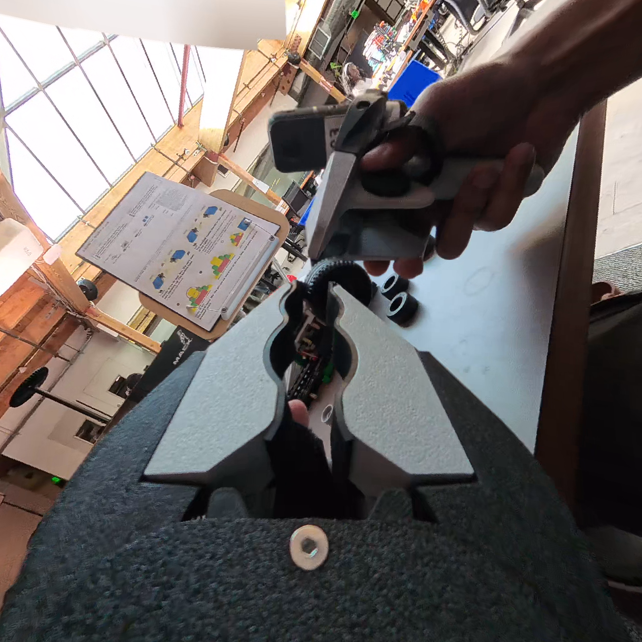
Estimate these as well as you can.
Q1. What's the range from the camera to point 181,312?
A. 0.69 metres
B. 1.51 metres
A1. A

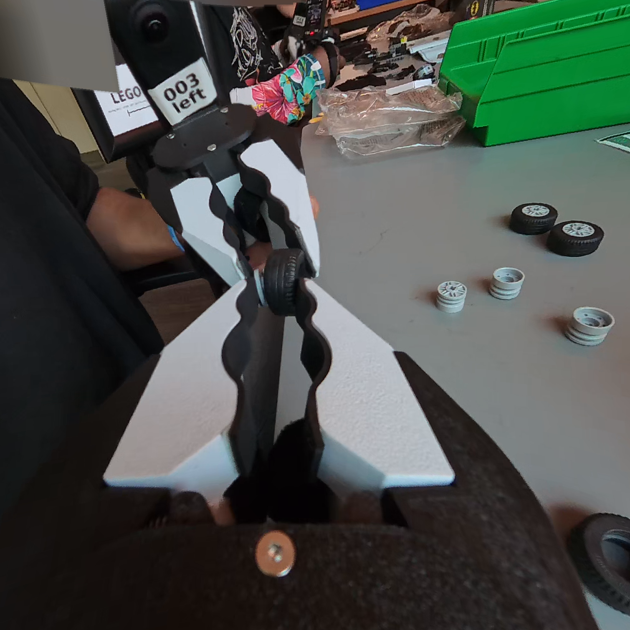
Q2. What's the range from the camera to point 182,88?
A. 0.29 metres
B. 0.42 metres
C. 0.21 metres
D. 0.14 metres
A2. C

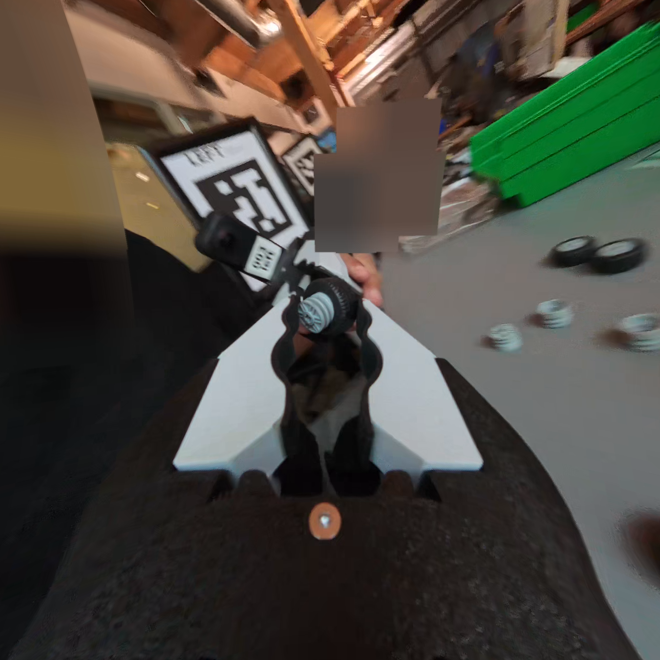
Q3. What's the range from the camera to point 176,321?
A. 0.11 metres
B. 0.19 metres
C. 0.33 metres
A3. C

